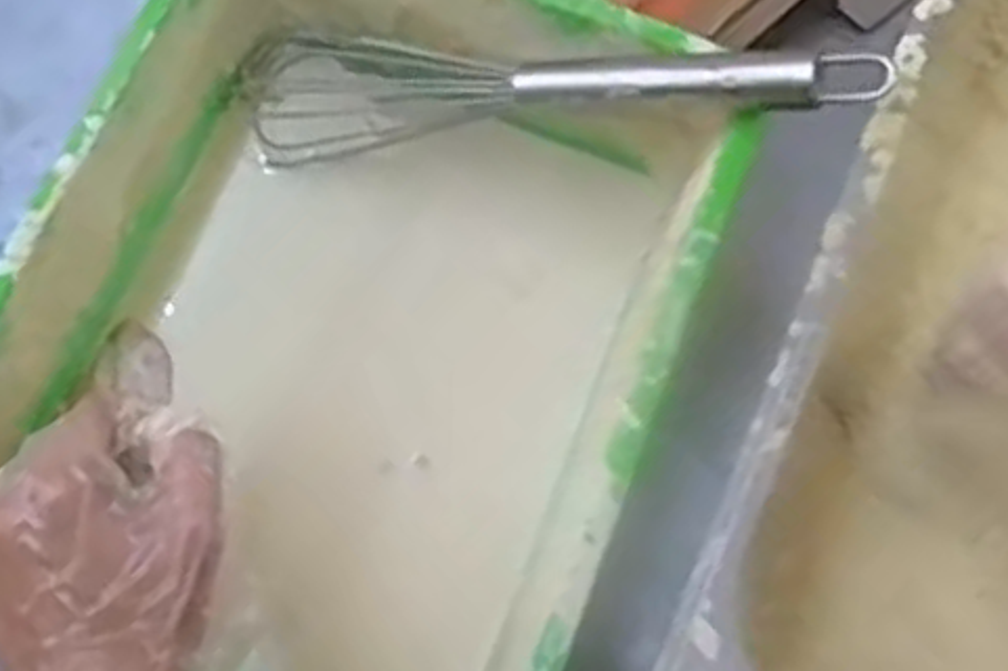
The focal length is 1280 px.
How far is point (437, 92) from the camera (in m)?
0.56
